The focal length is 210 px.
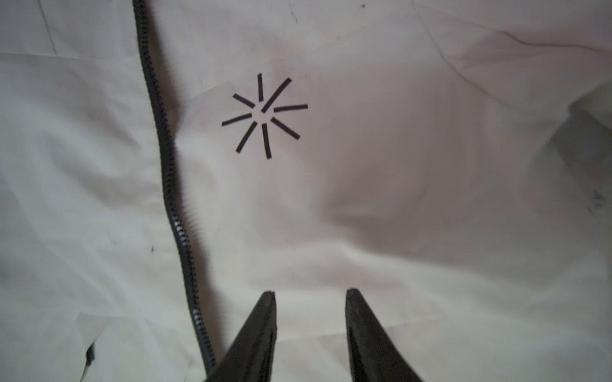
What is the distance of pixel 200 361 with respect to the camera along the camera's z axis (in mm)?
163

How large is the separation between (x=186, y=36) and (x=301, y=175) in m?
0.13

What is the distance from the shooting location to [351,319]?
8.3 cm

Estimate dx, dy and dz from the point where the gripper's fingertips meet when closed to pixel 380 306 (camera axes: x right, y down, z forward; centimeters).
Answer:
(4.9, 2.3, 4.8)

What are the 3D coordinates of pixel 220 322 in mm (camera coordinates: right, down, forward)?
(-64, 93, 159)

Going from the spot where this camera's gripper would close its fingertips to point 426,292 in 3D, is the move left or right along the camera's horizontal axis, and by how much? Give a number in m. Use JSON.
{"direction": "right", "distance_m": 0.073}

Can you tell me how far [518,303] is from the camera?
0.386 feet

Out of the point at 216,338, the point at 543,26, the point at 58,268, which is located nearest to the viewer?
the point at 543,26

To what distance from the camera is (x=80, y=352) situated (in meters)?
0.18

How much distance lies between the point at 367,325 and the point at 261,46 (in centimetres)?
16.0

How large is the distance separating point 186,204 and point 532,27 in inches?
9.14

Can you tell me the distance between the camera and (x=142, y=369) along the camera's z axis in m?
0.17

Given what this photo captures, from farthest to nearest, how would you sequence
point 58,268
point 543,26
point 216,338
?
point 58,268, point 216,338, point 543,26

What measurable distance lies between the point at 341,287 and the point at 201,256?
101 mm

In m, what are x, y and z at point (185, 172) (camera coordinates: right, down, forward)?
(-0.087, -0.011, 0.153)

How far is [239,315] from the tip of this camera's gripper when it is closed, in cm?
8.9

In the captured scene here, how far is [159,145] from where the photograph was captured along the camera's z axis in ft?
0.51

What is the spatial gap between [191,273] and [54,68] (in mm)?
203

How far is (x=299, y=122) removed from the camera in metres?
0.14

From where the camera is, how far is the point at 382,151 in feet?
0.43

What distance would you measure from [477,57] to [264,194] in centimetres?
14.5

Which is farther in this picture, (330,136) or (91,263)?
(91,263)

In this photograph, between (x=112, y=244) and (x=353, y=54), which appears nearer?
(x=353, y=54)

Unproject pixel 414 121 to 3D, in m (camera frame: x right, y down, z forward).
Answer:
(0.065, -0.038, 0.129)

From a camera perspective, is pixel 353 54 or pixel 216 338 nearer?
pixel 353 54

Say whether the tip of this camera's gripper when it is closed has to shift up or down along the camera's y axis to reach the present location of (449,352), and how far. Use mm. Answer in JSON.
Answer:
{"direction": "down", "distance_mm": 44}

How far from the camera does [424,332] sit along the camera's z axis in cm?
13.6
